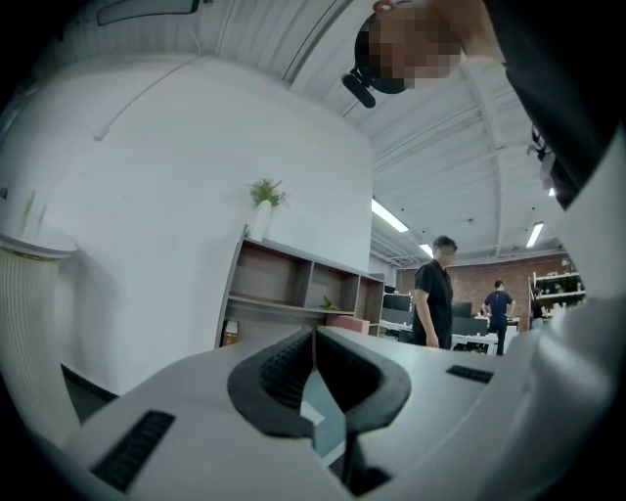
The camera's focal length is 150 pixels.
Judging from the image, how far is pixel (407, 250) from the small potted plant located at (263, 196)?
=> 5008 mm
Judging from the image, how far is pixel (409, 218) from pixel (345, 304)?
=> 2979 mm
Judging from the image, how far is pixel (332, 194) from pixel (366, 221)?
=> 369 mm
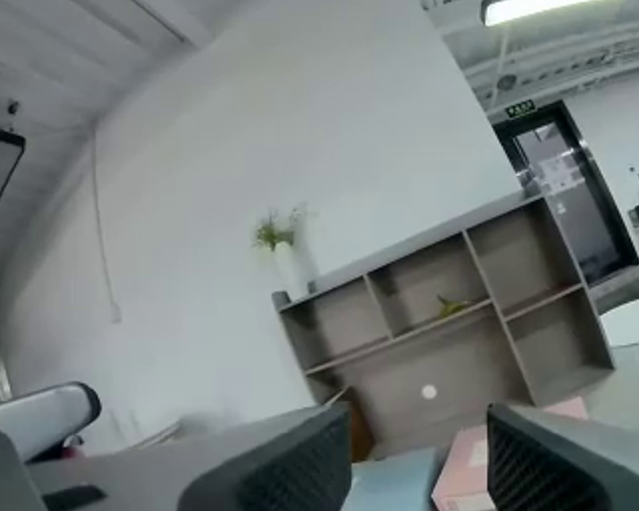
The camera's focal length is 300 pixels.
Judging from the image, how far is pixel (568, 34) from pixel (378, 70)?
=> 2571 mm
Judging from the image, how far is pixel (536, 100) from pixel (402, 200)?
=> 3365 mm
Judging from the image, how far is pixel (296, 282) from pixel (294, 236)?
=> 199 mm
